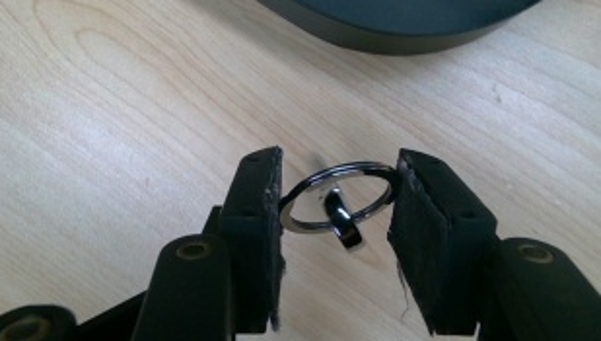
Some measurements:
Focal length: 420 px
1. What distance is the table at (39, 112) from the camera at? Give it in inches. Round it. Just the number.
7
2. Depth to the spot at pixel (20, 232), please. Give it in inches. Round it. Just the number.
7
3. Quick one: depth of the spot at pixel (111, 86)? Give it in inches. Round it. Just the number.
7
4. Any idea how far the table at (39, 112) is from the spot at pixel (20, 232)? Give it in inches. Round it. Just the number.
2
